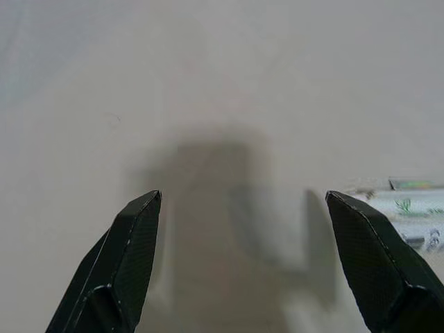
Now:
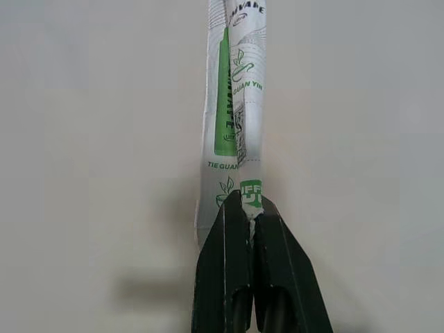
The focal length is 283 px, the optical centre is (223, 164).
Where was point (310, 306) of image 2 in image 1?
on the gripper
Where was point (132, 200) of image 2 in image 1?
[284, 145]
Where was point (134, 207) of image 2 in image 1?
[285, 153]
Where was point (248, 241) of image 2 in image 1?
on the gripper
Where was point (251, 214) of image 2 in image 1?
moved
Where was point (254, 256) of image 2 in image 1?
on the gripper
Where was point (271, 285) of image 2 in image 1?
on the gripper
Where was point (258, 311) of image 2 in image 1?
on the gripper
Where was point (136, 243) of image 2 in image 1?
[281, 188]
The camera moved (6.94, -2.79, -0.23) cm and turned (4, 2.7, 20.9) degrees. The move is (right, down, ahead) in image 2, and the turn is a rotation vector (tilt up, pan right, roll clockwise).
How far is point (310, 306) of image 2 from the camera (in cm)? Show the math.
Match in image 1: it moves with the camera, so can't triangulate
Depth by eye: about 6.1 cm
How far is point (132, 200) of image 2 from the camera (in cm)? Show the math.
Match in image 1: (284, 145)
Lens distortion: small
With the camera's turn undone = (284, 145) rotated by (-4, -2.7, -20.9) degrees = (263, 147)
Parallax in x = 263 - 132 = 131 px
Pixels from centre = 263 - 223 = 40 px
Depth = (focal length * move right - pixels from centre * move ahead) / parallax = (283 * 6.94 - 40 * (-0.23)) / 131 = (1964.02 - (-9.2)) / 131 = 1973.22 / 131 = 15.1 cm
